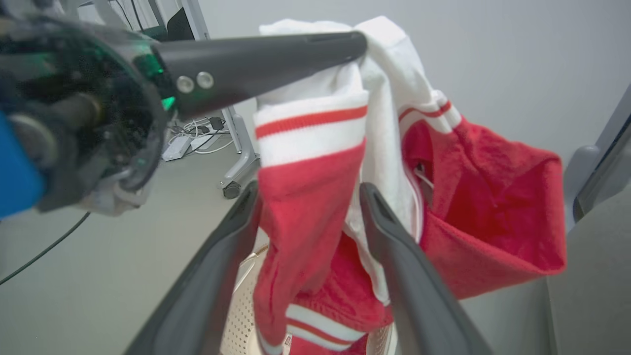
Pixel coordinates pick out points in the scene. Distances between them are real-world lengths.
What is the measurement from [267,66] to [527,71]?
1.961 ft

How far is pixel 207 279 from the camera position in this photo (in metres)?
0.06

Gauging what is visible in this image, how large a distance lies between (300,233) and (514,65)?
0.59 m

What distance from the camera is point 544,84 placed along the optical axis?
1.491 feet

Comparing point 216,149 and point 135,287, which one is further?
point 216,149

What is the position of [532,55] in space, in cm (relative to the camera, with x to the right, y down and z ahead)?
(41.8, -22.8, 43.6)

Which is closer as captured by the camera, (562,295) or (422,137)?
(422,137)

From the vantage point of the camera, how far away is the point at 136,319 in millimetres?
568

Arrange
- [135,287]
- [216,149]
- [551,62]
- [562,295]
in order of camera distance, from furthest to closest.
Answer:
[216,149]
[135,287]
[551,62]
[562,295]

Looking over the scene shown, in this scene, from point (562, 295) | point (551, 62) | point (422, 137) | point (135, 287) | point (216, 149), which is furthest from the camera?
point (216, 149)

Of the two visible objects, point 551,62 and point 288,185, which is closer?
point 288,185

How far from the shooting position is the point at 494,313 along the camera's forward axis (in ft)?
1.58

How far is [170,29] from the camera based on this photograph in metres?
1.32

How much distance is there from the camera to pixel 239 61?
0.08 m

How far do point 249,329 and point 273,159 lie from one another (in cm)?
53.5

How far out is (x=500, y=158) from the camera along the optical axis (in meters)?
0.12

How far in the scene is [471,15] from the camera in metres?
0.44

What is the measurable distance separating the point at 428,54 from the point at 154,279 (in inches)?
34.94

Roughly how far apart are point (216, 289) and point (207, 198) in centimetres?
91.4

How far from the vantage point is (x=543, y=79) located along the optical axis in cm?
45.0

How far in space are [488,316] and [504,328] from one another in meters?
0.03

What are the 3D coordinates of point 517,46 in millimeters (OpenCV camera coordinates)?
(387, -246, 437)

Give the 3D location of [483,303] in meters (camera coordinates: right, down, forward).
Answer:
(0.362, 0.273, 0.497)
